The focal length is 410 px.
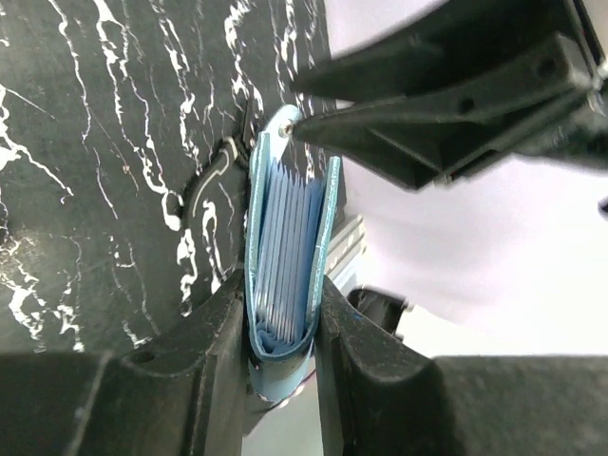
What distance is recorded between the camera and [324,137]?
0.207m

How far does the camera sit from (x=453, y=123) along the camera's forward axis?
204mm

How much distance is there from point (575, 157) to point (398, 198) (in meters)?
0.459

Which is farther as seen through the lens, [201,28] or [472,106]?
[201,28]

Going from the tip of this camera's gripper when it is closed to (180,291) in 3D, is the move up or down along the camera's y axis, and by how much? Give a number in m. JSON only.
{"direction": "down", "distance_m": 0.038}

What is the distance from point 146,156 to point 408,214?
47.7 centimetres

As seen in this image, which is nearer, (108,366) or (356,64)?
(108,366)

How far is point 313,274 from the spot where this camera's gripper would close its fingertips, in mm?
35

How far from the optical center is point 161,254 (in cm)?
34.4

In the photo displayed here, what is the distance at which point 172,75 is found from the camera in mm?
346

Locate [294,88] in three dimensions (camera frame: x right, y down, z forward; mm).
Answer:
(-5, -77, 229)

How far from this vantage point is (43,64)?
0.250 m

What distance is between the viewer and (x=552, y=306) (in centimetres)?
65.1

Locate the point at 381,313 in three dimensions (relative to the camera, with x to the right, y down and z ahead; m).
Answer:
(0.084, 0.094, 0.450)

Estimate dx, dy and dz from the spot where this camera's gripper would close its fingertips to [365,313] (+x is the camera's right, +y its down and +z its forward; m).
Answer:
(0.075, 0.074, 0.304)

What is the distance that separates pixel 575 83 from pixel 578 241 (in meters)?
0.531

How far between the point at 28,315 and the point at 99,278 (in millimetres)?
53

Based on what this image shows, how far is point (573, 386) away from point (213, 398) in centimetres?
5.3

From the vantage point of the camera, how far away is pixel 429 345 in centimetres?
43.3

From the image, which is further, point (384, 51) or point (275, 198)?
point (384, 51)

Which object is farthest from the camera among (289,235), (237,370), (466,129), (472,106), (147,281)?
(147,281)

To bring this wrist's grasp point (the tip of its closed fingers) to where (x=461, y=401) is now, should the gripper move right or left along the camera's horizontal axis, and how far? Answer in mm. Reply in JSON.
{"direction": "right", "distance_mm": 21}

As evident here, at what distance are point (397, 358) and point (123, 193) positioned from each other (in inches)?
11.22

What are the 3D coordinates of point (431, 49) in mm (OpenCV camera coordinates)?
(65, -90, 211)

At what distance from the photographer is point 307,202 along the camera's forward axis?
0.420 ft

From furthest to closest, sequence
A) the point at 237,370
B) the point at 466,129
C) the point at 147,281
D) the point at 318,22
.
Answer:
the point at 318,22
the point at 147,281
the point at 466,129
the point at 237,370

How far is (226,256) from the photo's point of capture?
16.61 inches
